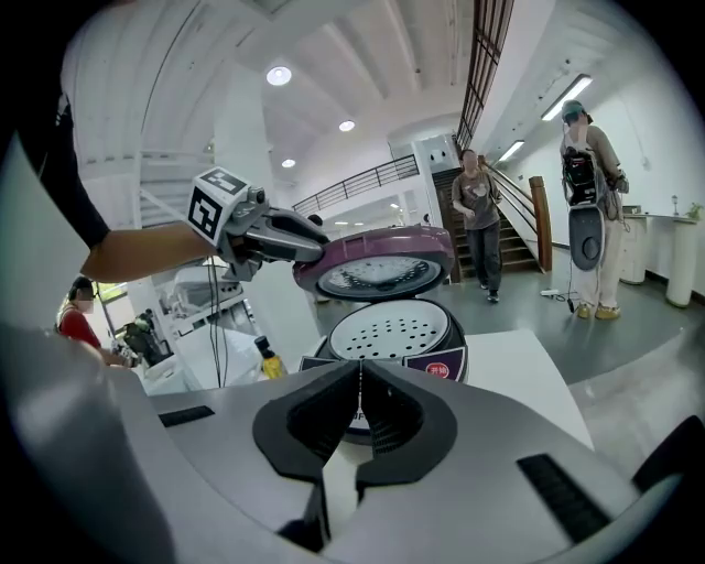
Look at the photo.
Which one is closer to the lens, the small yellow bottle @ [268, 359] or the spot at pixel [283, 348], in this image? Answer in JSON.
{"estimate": "small yellow bottle @ [268, 359]"}
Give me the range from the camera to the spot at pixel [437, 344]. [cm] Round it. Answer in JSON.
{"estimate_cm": 22}
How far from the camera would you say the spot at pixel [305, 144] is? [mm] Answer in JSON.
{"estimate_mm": 5341}
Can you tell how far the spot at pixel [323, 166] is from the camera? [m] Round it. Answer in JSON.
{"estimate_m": 6.11}
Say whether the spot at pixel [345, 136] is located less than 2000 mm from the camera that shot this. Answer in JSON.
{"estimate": false}
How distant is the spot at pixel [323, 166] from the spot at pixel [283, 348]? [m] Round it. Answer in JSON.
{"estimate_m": 7.49}
